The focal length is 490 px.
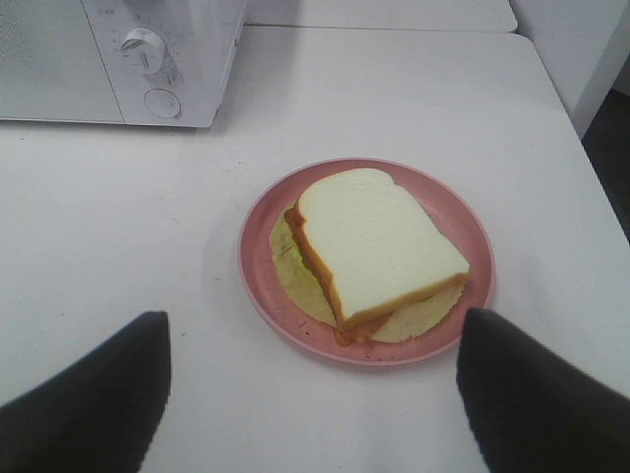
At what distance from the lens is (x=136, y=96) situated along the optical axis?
493 mm

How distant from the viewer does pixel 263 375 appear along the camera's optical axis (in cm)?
36.2

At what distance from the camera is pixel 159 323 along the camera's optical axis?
4.29 inches

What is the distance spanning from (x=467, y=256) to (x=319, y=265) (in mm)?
135

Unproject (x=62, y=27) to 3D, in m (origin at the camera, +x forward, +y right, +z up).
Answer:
(0.440, -0.224, 0.168)

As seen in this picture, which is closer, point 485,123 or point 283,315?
point 283,315

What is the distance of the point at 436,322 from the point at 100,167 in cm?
36.1

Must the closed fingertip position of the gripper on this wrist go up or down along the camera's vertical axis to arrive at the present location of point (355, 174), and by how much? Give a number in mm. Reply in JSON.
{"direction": "up", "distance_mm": 68}

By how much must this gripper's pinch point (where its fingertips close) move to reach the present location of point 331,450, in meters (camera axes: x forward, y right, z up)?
(0.209, 0.011, -0.124)

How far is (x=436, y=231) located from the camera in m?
0.389

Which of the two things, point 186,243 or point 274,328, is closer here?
point 274,328

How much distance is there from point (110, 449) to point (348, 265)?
285 mm

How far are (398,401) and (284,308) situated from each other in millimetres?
109

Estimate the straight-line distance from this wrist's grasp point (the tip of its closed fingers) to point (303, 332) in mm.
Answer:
266

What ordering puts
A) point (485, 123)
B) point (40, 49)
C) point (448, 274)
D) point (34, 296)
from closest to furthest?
point (448, 274) → point (34, 296) → point (40, 49) → point (485, 123)

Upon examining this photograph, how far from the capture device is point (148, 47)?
17.12 inches

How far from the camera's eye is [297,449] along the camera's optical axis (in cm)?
33.0

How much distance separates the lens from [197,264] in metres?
0.426

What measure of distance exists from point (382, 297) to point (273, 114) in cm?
29.0

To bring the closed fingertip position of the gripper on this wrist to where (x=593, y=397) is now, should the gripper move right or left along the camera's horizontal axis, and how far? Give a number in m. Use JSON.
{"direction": "right", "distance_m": 0.044}

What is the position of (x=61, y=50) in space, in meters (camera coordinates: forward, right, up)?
(0.458, -0.234, 0.153)

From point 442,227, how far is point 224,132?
0.256m

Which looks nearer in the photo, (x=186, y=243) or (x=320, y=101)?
(x=186, y=243)

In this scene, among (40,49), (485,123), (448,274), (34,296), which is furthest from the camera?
(485,123)

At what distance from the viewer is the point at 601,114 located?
1.995 ft

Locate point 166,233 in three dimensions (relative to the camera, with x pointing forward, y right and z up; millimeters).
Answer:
(449, -135, -15)

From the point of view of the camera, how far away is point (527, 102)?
0.581 m
